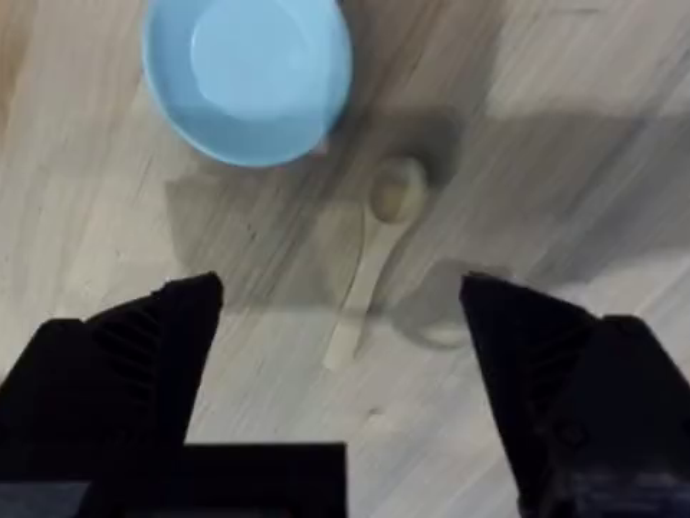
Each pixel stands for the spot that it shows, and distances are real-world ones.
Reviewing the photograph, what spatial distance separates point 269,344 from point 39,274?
0.12 metres

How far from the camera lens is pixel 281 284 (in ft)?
0.81

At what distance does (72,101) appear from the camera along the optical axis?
21.8cm

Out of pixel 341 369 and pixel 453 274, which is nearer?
pixel 453 274

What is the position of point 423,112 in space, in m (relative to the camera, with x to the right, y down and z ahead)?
(0.031, -0.057, 0.206)

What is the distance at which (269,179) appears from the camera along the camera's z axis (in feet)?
0.74

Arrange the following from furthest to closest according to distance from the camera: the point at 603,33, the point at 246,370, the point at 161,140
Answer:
the point at 246,370
the point at 161,140
the point at 603,33

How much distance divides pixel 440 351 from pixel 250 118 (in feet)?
0.45

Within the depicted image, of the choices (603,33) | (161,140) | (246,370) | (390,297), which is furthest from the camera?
(246,370)

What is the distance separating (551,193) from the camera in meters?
0.22

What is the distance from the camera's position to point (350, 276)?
241 mm

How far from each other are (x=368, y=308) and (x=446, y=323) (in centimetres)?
3.7

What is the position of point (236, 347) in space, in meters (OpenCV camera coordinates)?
(-0.054, 0.044, 0.263)

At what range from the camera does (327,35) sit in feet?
0.62

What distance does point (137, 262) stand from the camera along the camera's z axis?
24.8 cm

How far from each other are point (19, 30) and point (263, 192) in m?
0.12

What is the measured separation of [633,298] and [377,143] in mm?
132

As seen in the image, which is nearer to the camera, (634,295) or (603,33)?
(603,33)

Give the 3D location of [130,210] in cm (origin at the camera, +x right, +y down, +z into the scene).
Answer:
(-9.8, -2.2, 23.7)

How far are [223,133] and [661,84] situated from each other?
0.548ft

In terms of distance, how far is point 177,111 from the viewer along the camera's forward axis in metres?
0.21

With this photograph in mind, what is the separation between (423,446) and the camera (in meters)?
0.28

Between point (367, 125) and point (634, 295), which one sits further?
point (634, 295)
